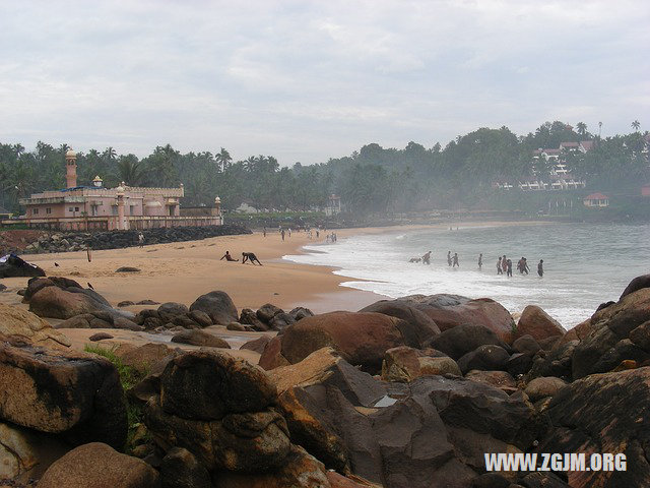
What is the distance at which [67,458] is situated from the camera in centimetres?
486

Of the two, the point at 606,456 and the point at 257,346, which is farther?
the point at 257,346

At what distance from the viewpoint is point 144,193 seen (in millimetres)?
73875

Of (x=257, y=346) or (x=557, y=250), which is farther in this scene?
(x=557, y=250)

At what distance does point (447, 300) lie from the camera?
12688 mm

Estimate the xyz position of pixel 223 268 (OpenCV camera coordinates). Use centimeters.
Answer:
(-491, 121, 3206)

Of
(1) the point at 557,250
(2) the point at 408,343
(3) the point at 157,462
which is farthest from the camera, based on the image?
(1) the point at 557,250

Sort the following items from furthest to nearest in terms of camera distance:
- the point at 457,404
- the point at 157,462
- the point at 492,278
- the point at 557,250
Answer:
the point at 557,250
the point at 492,278
the point at 457,404
the point at 157,462

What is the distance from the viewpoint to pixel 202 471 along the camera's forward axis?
5008 mm

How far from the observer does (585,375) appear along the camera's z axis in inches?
287

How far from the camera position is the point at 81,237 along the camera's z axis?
55344mm

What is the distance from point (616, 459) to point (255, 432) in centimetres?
288

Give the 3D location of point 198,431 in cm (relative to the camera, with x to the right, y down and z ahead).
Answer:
(-97, 144, 508)

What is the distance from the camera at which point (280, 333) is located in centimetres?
986

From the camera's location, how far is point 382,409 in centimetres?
630

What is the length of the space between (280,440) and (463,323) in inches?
252

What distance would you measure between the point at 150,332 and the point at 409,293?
14371 millimetres

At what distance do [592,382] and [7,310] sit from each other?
19.1 feet

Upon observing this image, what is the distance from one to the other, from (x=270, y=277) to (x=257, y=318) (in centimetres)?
1424

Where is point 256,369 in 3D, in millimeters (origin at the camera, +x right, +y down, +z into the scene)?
(-533, 975, 5133)

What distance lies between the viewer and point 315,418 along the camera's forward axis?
5.53 m

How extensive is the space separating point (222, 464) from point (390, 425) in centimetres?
177

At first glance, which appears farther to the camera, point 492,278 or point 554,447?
point 492,278
